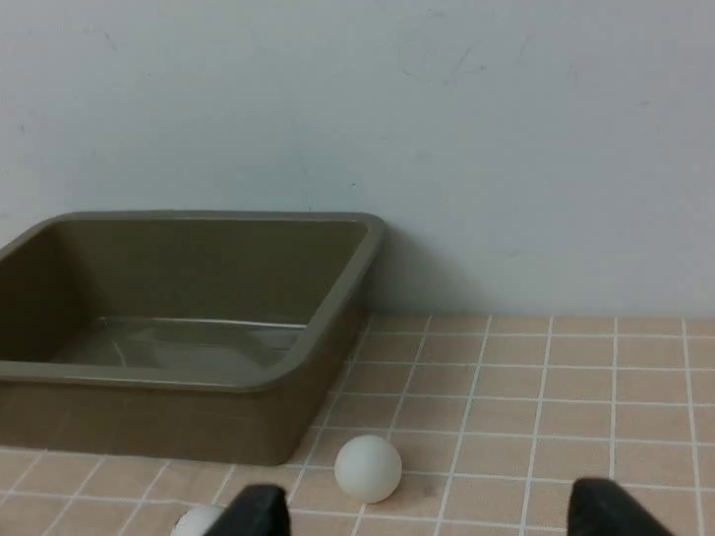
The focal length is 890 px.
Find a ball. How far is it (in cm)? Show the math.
Pixel: (367, 459)
Opposite edges: (357, 500), (378, 436)
Size in the image = √((378 - 357)² + (500 - 436)²) = 67 px
Physical size ≈ 3.9 cm
Depth = focal length · physical size / size in the image = 890 · 3.9 / 67 = 51.8 cm
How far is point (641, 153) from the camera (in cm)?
60.7
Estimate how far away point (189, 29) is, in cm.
63.8
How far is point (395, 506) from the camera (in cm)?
52.8
